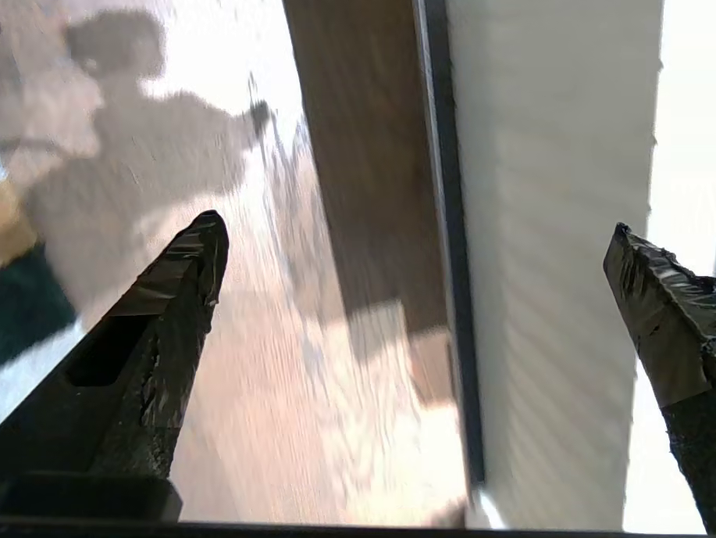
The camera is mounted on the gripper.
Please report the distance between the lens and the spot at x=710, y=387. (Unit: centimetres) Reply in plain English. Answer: About 8.8 centimeters from the camera.
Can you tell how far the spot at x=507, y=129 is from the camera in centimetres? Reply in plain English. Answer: Looks like 21.2 centimeters.
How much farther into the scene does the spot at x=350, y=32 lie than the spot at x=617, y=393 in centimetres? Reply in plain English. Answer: 31.6 centimeters farther.
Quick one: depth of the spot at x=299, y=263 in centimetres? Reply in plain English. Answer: Somewhere near 57.6 centimeters.
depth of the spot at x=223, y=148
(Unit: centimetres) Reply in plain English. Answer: It's 51.4 centimeters away.
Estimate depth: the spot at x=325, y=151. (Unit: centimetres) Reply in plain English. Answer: 53.6 centimeters or so.
